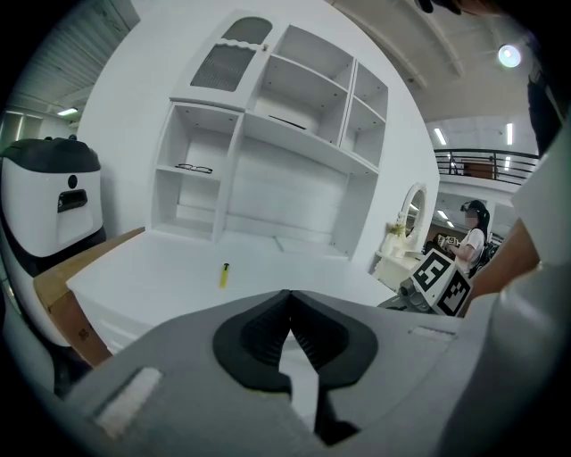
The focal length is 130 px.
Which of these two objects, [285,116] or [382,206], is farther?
[382,206]

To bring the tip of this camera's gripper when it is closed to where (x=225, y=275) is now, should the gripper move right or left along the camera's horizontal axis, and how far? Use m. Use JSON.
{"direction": "left", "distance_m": 0.173}

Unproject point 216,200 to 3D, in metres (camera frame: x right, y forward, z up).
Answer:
(-0.377, 0.664, 0.131)

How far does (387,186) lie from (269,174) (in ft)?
3.281

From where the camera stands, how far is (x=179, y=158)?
49.1 centimetres

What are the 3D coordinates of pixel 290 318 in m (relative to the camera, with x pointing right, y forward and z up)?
(0.003, 0.098, -0.077)

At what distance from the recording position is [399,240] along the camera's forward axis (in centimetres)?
107.2

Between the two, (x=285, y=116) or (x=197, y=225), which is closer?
(x=197, y=225)

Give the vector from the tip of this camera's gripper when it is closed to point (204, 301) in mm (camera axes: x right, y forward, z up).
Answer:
(-179, 123, -106)

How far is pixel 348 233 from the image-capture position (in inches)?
30.58

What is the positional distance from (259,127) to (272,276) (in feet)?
1.909

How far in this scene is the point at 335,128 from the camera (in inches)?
20.97

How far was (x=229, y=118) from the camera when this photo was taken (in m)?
0.407

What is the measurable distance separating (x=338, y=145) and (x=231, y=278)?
2.114 ft

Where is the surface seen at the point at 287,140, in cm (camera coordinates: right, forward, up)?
(0.3, 57.0, 39.4)

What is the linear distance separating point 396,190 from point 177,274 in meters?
1.567

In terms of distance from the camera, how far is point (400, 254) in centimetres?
106.1

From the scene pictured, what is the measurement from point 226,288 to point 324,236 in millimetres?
724

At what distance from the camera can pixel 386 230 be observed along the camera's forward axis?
1.122 meters

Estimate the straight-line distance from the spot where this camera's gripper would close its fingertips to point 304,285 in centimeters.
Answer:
32.0

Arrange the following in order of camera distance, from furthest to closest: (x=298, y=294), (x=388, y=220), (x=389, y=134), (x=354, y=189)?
(x=388, y=220), (x=389, y=134), (x=354, y=189), (x=298, y=294)

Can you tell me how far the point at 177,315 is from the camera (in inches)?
6.88

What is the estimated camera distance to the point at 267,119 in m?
0.413

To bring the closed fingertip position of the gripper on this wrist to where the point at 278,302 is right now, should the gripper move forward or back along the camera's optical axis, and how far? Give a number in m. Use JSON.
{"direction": "back", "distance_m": 0.022}

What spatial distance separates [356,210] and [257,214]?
577 mm

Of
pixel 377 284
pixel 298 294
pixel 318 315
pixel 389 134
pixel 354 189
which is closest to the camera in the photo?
pixel 318 315

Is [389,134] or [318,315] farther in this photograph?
[389,134]
